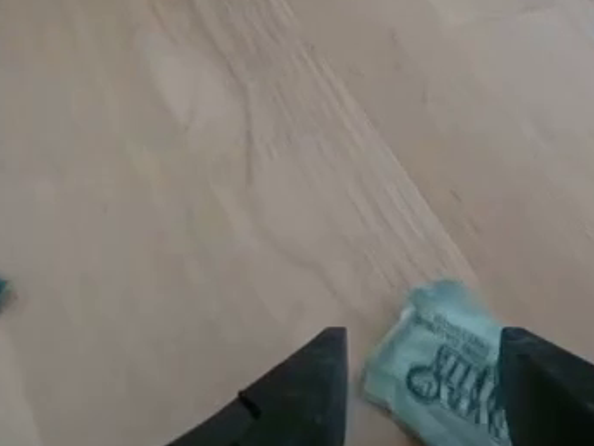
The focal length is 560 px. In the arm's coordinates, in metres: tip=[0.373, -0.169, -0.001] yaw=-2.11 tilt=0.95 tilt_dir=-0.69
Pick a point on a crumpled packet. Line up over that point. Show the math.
Crumpled packet: pixel (451, 393)
Going straight down, the gripper lands at: (411, 362)
Offset right in the image ≈ 0.008 m
Offset up in the image ≈ -0.006 m
Image right, in the arm's axes = (cos(yaw), sin(yaw)) = (cos(-2.11), sin(-2.11)) = (-0.513, -0.858)
Image up, in the arm's axes = (-sin(yaw), cos(yaw)) = (0.858, -0.513)
Move = offset right * image right + offset up * image up = 0.008 * (-0.513, -0.858) + (-0.006) * (0.858, -0.513) = (-0.009, -0.004) m
New position = tip + move = (0.373, -0.169) + (-0.009, -0.004) = (0.364, -0.173) m
Length of the move = sqrt((-0.009)^2 + (-0.004)^2) = 0.010 m
Already lined up (within 0.02 m)? 0.010 < 0.02, so yes
